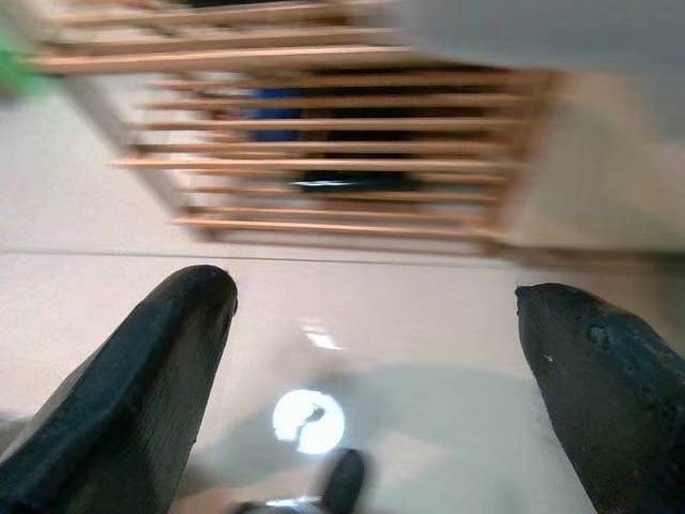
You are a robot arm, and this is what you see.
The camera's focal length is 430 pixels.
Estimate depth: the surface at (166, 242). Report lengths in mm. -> roughly 891 mm
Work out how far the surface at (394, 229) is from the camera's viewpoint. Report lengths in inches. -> roughly 32.6 in
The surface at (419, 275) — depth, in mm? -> roughly 798 mm
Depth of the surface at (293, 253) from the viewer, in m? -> roughly 0.838 m
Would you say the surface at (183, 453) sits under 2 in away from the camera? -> nope
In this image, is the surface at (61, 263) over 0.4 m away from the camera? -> yep
